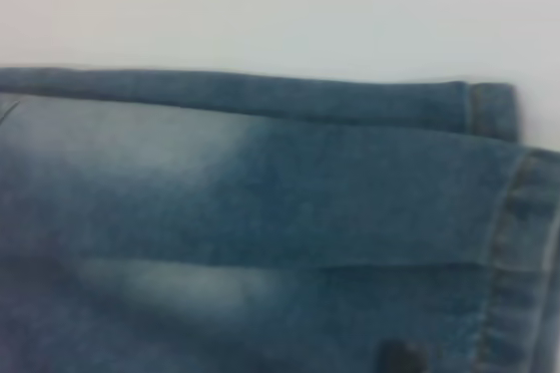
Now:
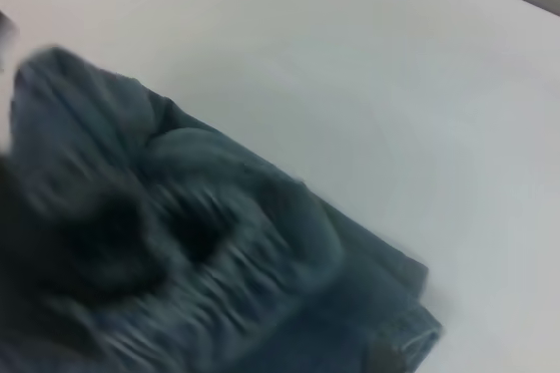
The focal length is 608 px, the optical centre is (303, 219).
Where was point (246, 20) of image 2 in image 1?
out of view
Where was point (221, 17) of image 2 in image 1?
out of view
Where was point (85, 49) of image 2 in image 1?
out of view
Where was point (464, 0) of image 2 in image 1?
out of view
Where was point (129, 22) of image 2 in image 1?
out of view
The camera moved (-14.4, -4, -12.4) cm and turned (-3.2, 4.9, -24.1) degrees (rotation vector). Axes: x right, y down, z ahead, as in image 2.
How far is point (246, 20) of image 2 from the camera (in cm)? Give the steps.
Same point in image 1: out of view, so can't triangulate
Estimated depth ≈ 49.8 cm
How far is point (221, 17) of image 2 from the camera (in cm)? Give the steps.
Same point in image 1: out of view, so can't triangulate
Estimated depth ≈ 50.5 cm
